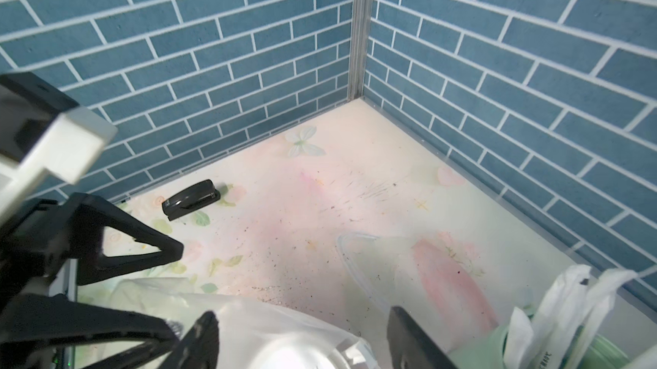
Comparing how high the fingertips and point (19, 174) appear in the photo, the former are lower.
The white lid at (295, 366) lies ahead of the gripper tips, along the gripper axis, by 4.2 cm.
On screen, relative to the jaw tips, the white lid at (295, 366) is lower.
